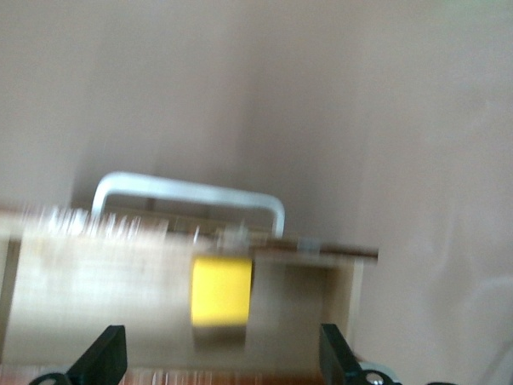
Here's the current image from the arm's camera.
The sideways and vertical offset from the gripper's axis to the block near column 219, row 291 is 1.1 centimeters left and 2.5 centimeters down.
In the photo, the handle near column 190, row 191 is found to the left of the gripper.
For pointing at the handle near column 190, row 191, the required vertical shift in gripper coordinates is up.
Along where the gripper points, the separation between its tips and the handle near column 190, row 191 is 27.9 centimeters.
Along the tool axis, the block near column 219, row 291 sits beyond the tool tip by 13.3 centimeters.
